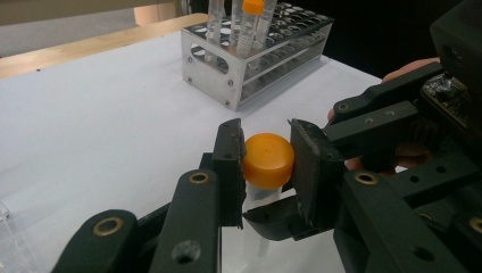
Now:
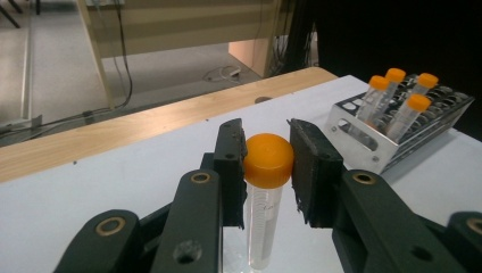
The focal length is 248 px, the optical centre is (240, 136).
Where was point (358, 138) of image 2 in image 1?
[211, 63]
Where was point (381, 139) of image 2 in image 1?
[229, 57]
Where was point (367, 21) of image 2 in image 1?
out of view
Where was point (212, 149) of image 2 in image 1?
[37, 101]
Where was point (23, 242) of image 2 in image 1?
out of view
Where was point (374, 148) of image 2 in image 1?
[226, 70]
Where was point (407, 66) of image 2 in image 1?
hidden
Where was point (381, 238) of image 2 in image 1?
on the gripper
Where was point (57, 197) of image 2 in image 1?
out of view
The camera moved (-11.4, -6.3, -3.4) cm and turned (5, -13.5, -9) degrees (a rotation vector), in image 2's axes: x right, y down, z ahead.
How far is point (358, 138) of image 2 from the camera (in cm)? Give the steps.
Match in image 1: (211, 63)
Lens distortion: small
With the camera's turn undone = (211, 63) rotated by (-5, 13.5, 9) degrees = (279, 87)
Disparity in x = 279 − 358 = -79 px
Pixels from centre = 279 − 240 = 39 px
Depth = (focal length × move right − pixels from centre × move ahead) ÷ disparity = (248 × (-11.4) − 39 × (-3.4)) ÷ (-79) = (-2827.2 − (-132.6)) ÷ (-79) = -2694.6 ÷ (-79) = 34.1 cm
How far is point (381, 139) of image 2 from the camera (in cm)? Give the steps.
Match in image 1: (229, 57)
Lens distortion: small
With the camera's turn undone = (229, 57) rotated by (-5, 13.5, 9) degrees = (298, 83)
Disparity in x = 298 − 381 = -83 px
Pixels from centre = 298 − 240 = 58 px
Depth = (focal length × move right − pixels from centre × move ahead) ÷ disparity = (248 × (-11.4) − 58 × (-3.4)) ÷ (-83) = (-2827.2 − (-197.2)) ÷ (-83) = -2630 ÷ (-83) = 31.7 cm
